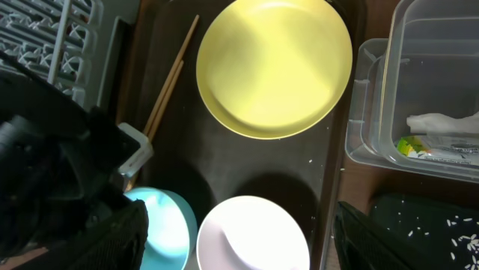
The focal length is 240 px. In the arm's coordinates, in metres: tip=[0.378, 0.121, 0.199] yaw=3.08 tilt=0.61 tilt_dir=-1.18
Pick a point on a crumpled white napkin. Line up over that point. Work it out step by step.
Crumpled white napkin: at (441, 124)
Spot straight below the gripper: (287, 182)
Offset right in the image ≈ 0.150 m
Offset up in the image ≈ 0.060 m
Image right, in the arm's axes = (cos(yaw), sin(yaw)) = (cos(3.08), sin(3.08)) = (-0.998, 0.062)
Image up, in the arm's axes = (-sin(yaw), cos(yaw)) = (-0.062, -0.998)
Move = offset right × image right + offset up × image up = 0.150 × (-0.998, 0.062) + 0.060 × (-0.062, -0.998) = (-0.153, -0.051) m
New position = tip + move = (0.378, 0.121) + (-0.153, -0.051) = (0.225, 0.070) m
Length of the move = √((-0.153)² + (-0.051)²) = 0.161 m
Lined up to begin with (within 0.02 m)? 0.161 ≥ 0.02, so no
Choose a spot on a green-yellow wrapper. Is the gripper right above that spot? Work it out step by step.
Green-yellow wrapper: at (408, 146)
Spot straight below the gripper: (287, 182)
Offset right in the image ≈ 0.116 m
Offset up in the image ≈ 0.038 m
Image right, in the arm's axes = (cos(yaw), sin(yaw)) = (cos(3.08), sin(3.08)) = (-0.998, 0.062)
Image up, in the arm's axes = (-sin(yaw), cos(yaw)) = (-0.062, -0.998)
Move = offset right × image right + offset up × image up = 0.116 × (-0.998, 0.062) + 0.038 × (-0.062, -0.998) = (-0.118, -0.031) m
New position = tip + move = (0.378, 0.121) + (-0.118, -0.031) = (0.260, 0.090) m
Length of the move = √((-0.118)² + (-0.031)²) = 0.122 m
Lined up (within 0.02 m)? 0.122 ≥ 0.02, so no
